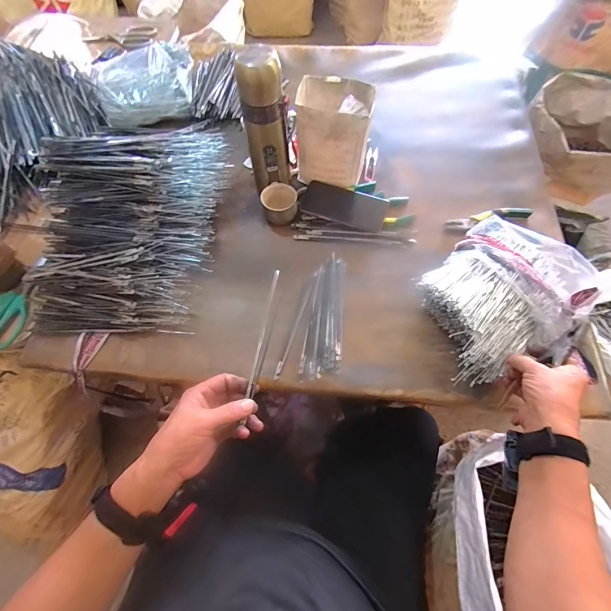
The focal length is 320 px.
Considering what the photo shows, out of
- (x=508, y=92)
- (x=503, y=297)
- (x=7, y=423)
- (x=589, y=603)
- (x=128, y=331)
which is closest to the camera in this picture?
(x=589, y=603)

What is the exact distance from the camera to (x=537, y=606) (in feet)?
0.891

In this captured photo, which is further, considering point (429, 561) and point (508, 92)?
point (508, 92)

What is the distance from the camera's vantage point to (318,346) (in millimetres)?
478

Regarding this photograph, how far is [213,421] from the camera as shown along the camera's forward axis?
0.334 meters

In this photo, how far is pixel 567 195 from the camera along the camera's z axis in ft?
3.515

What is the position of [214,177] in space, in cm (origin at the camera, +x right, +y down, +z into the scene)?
(-17.0, -24.0, 59.5)

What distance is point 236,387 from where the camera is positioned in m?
0.376

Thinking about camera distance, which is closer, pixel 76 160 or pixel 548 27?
pixel 76 160

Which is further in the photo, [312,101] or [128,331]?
[312,101]

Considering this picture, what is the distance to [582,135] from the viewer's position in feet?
3.603

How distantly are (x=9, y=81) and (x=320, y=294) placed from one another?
28.68 inches

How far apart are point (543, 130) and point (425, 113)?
523 mm

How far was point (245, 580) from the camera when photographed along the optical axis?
1.009 feet

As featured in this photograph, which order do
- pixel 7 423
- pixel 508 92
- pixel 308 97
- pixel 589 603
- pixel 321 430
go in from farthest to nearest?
pixel 321 430, pixel 508 92, pixel 7 423, pixel 308 97, pixel 589 603

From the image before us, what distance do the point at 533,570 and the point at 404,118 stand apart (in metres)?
0.784

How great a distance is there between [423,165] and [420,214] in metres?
0.137

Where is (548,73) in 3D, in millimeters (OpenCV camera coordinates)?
(824, -788, 1082)

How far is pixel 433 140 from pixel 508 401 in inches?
21.75

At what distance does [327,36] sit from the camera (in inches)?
77.29

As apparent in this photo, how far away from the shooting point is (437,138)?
0.694 m

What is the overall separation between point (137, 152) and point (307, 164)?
276 millimetres

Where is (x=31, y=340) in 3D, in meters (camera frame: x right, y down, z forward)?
(-0.422, 0.054, 0.491)
